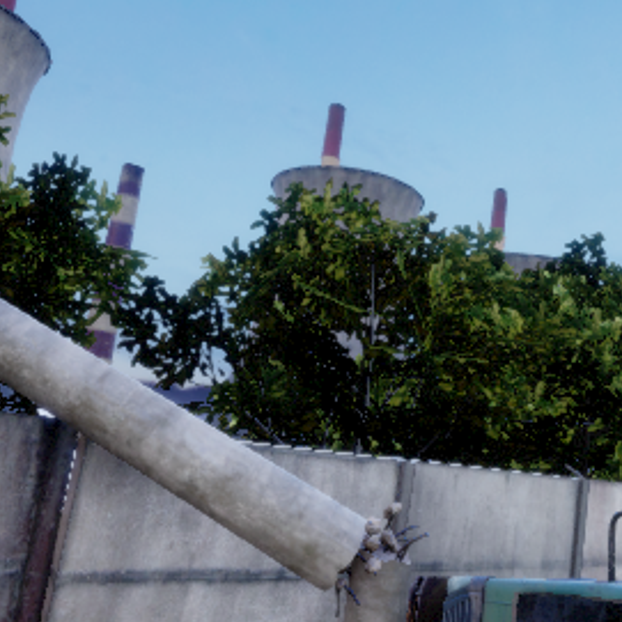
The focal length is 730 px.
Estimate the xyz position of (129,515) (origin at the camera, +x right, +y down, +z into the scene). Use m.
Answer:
(-1.16, 1.34, 5.00)

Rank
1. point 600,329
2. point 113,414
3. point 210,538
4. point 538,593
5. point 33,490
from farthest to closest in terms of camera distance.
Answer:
1. point 600,329
2. point 210,538
3. point 33,490
4. point 113,414
5. point 538,593

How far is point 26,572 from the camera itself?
4768 millimetres

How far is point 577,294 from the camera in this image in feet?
40.9

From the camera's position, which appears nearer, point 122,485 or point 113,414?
point 113,414

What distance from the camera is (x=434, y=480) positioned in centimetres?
678

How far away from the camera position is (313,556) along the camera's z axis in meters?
4.53

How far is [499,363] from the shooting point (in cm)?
983

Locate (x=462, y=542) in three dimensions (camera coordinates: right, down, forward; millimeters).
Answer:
(1479, 2214, 6986)

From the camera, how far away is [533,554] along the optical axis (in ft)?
25.0

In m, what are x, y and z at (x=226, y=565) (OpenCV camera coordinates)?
(-0.58, 1.83, 5.42)

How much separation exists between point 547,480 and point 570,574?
3.79 ft

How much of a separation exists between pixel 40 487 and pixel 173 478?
957 mm

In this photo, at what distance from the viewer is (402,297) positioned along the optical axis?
10177 millimetres

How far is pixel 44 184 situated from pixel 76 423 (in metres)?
8.02

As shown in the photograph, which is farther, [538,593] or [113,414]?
[113,414]

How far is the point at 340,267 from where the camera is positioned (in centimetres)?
940

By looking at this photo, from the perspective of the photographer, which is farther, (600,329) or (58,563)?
(600,329)

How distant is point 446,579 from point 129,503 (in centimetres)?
219

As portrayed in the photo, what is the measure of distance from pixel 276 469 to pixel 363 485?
1.69 meters

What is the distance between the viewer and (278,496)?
15.0 feet

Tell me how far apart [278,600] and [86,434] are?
2.12 m

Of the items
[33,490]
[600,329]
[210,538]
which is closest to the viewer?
[33,490]
